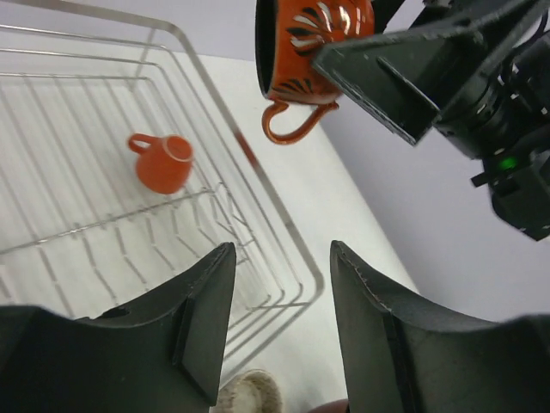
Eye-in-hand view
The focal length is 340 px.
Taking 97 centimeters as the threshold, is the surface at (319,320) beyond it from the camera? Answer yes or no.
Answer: no
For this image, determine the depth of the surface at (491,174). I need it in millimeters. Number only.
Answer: 277
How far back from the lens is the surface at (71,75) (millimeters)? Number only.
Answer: 432
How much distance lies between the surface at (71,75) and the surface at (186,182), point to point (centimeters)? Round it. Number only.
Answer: 20
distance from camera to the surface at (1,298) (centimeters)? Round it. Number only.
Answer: 29
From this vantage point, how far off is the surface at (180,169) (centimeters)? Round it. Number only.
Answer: 40
